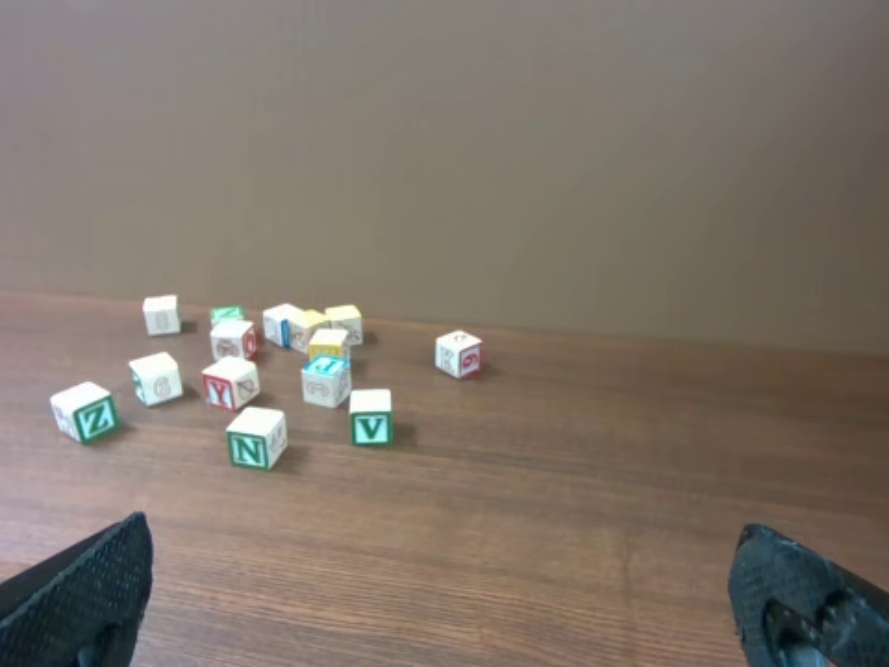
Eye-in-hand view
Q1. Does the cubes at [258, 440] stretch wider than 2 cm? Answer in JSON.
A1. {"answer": true}

